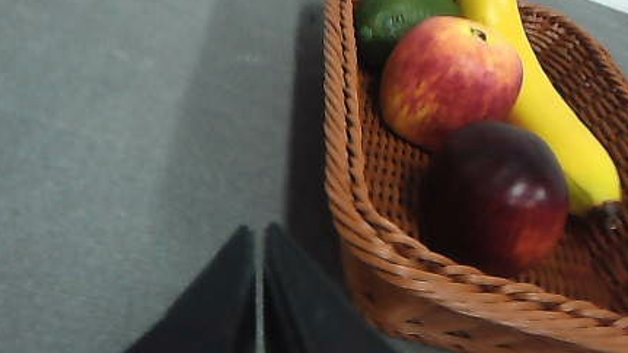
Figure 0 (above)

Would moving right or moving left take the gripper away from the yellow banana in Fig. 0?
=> left
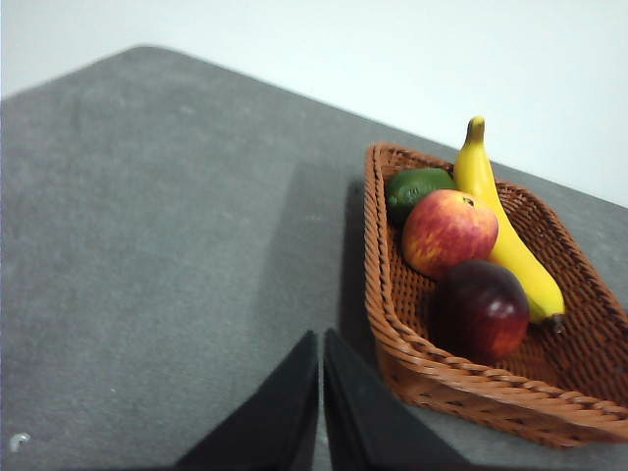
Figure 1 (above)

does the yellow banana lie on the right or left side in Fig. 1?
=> right
